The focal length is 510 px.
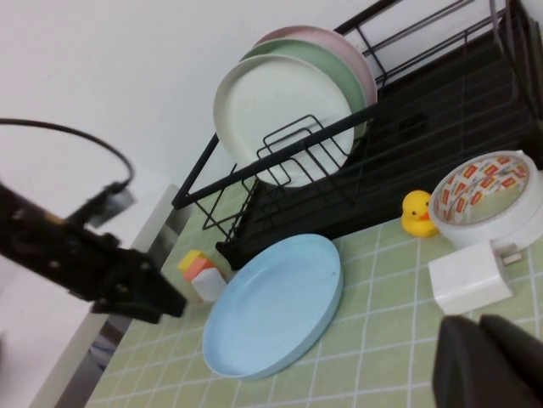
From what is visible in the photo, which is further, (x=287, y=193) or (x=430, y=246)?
(x=287, y=193)

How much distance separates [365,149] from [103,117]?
0.534 metres

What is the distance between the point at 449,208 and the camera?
49.4cm

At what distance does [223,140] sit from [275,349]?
298 millimetres

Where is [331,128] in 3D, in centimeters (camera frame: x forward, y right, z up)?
(51.2, 6.1, 8.6)

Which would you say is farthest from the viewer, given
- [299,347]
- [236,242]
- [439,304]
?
[236,242]

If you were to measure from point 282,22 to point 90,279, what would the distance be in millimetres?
453

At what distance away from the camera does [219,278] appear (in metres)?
0.683

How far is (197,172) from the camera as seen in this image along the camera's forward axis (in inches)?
27.57

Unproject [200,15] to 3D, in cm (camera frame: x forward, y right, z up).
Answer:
(75.9, -10.1, 29.2)

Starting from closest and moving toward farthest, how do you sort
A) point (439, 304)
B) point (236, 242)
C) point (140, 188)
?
point (439, 304), point (236, 242), point (140, 188)

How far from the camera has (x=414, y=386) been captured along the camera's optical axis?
1.336 feet

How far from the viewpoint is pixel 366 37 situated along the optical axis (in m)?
0.735

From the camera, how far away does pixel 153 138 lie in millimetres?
957

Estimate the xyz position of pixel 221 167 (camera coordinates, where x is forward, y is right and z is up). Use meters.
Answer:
(0.945, -0.088, 0.087)

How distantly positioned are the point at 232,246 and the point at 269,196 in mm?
98

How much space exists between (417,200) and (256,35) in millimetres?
398

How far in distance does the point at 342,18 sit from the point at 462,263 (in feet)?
1.411

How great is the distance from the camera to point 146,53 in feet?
2.740

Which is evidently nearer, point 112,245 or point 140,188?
point 112,245

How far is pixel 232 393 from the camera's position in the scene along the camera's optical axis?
1.742 ft

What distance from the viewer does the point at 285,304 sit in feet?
1.886

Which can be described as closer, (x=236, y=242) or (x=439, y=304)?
(x=439, y=304)
